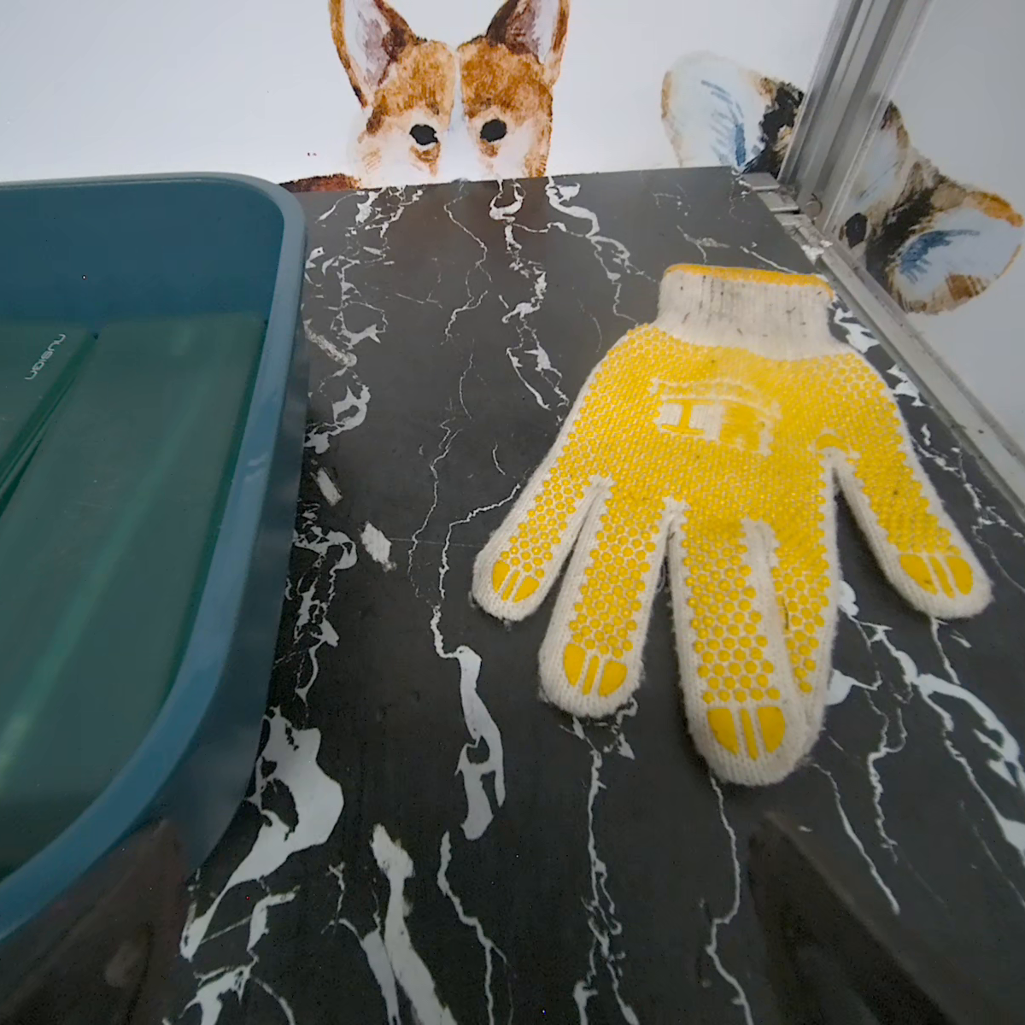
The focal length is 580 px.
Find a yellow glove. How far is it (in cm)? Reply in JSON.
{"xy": [727, 496], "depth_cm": 20.6}
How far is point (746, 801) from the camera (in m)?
0.155
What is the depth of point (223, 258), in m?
0.231
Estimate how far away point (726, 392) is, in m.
0.235
